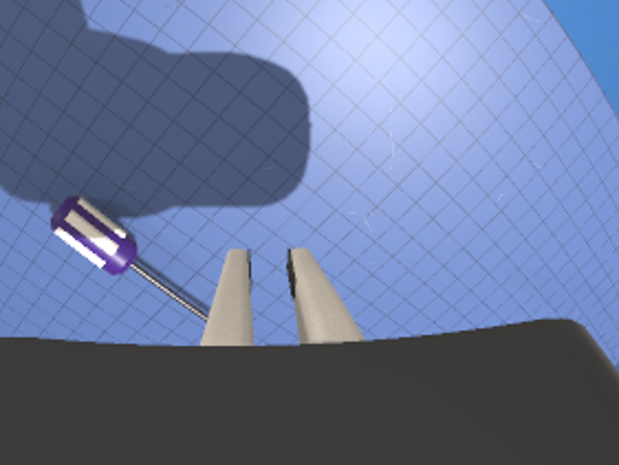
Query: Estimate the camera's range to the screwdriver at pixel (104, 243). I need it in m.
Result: Estimated at 0.191 meters.
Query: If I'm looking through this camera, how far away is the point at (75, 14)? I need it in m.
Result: I'd say 0.158 meters.
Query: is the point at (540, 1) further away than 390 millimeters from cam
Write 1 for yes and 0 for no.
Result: 0
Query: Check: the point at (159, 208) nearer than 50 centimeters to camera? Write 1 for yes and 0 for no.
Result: 1
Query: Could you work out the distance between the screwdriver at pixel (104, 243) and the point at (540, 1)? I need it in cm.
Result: roughly 22.5 centimeters
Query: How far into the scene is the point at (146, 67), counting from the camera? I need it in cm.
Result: Looks like 17.4 centimeters.
